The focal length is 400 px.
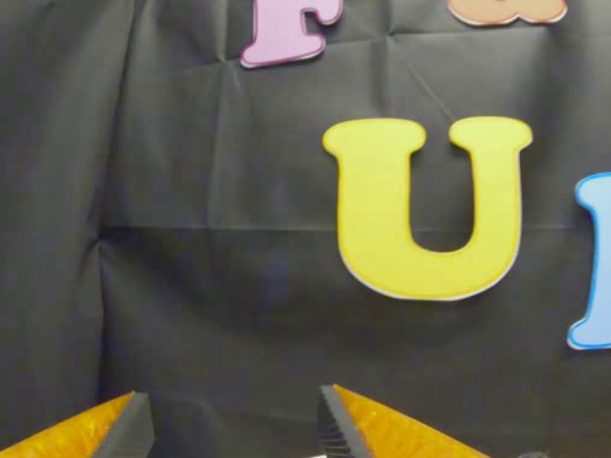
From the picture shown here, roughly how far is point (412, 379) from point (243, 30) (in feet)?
2.831

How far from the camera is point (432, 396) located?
587 mm

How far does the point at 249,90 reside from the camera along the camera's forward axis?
73.1cm

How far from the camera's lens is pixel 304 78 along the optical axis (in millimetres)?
701

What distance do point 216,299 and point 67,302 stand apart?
0.312 meters

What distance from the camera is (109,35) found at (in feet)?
2.489

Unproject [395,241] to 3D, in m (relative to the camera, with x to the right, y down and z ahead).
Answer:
(0.150, 0.023, 0.626)

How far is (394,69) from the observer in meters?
0.653

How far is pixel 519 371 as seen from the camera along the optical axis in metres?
0.545

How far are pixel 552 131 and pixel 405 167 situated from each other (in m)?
0.287

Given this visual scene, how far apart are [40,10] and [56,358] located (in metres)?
0.856

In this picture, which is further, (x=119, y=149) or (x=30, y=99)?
(x=119, y=149)

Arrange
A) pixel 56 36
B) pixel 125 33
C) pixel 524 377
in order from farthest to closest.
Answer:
pixel 125 33 → pixel 56 36 → pixel 524 377

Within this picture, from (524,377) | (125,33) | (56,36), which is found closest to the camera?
(524,377)

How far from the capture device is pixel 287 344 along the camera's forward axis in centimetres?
66.3

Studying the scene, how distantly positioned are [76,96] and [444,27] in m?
0.778

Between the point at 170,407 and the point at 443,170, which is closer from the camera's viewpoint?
the point at 443,170

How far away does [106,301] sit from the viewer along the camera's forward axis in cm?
74.1

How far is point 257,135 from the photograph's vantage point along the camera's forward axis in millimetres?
715

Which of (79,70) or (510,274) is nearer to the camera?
(510,274)

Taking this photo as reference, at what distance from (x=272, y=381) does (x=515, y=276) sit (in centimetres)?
47.4

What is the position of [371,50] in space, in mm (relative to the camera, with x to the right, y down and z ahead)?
(142, -386, 670)

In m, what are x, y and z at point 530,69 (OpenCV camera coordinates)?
(0.432, -0.322, 0.571)
